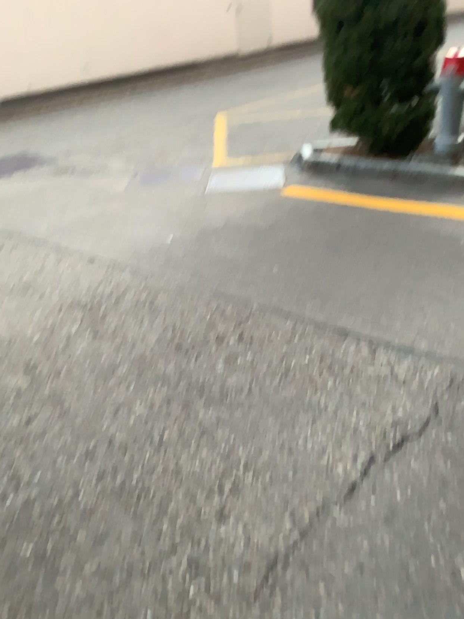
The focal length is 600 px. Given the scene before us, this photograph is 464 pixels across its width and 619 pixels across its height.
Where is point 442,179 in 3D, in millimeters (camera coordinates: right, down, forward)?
(1710, -1057, 4783)

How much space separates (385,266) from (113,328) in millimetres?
1640

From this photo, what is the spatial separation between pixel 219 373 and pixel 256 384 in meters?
0.20

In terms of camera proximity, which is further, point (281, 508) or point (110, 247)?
point (110, 247)

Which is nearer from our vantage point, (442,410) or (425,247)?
(442,410)

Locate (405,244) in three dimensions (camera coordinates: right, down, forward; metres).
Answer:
(1.12, -0.42, 3.82)

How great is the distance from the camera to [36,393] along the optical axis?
2.80 m

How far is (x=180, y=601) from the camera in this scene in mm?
1744

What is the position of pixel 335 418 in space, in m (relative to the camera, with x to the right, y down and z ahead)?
(0.41, 0.43, 2.35)

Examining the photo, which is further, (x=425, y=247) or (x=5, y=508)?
(x=425, y=247)

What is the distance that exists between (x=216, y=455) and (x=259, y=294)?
134cm

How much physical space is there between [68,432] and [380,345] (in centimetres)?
144

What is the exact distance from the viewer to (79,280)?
13.0 ft

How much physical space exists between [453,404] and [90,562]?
56.3 inches

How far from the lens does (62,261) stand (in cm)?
434

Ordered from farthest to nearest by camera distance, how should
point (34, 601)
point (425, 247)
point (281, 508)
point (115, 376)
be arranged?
point (425, 247), point (115, 376), point (281, 508), point (34, 601)

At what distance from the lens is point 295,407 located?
96.4 inches

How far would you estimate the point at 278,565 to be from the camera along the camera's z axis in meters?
1.80

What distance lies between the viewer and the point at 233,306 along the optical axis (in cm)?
333

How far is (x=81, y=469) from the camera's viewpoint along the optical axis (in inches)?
90.2

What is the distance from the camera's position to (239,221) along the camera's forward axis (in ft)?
15.1

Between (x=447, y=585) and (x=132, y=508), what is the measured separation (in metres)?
1.03

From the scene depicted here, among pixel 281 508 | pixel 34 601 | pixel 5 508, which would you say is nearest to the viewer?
pixel 34 601
